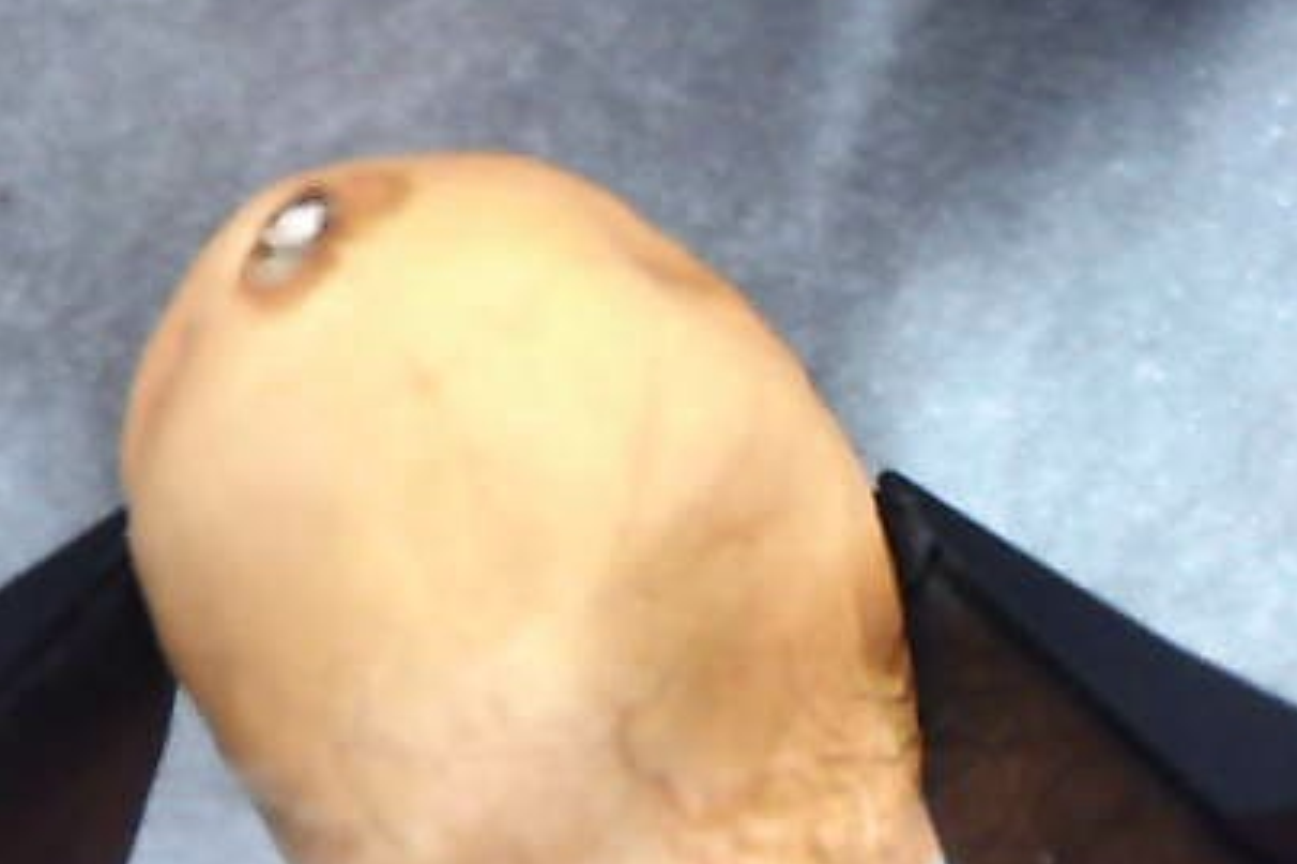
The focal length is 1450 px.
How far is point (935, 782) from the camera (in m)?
0.114
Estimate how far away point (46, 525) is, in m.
0.143
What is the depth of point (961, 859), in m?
0.110
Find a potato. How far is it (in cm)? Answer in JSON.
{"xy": [518, 566], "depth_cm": 9.1}
